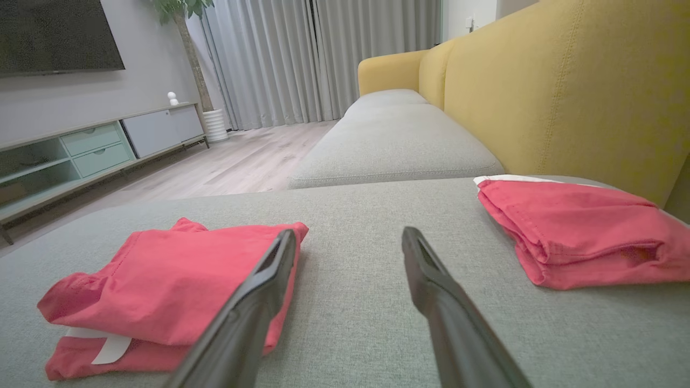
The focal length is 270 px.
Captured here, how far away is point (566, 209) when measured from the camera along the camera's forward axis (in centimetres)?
24.2

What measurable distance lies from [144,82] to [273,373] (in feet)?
10.897

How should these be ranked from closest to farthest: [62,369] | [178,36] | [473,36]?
1. [62,369]
2. [473,36]
3. [178,36]

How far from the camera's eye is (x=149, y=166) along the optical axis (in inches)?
99.06

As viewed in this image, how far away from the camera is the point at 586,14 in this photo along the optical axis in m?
0.422

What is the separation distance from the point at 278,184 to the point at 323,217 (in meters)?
1.354

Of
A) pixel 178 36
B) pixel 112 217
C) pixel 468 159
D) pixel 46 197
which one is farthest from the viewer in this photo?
pixel 178 36

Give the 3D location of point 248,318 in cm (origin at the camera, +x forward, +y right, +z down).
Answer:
(6.9, -2.5, 2.7)

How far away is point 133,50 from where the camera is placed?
2.403 meters

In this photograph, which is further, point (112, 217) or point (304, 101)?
point (304, 101)

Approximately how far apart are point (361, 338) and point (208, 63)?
4.390m

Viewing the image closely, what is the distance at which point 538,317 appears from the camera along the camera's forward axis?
0.198m

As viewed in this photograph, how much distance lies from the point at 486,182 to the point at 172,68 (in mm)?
3631

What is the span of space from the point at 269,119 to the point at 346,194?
3.818m

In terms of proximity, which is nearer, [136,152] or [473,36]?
[473,36]

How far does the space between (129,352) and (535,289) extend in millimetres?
333

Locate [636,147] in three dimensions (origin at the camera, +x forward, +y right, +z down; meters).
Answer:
(0.474, 0.551, -0.129)

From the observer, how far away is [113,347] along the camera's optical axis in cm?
20.6

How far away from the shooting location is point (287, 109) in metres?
3.729

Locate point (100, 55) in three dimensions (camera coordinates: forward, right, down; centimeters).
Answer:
(204.4, -198.4, -130.0)

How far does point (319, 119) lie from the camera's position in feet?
12.200

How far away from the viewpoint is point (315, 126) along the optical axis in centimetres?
334.3
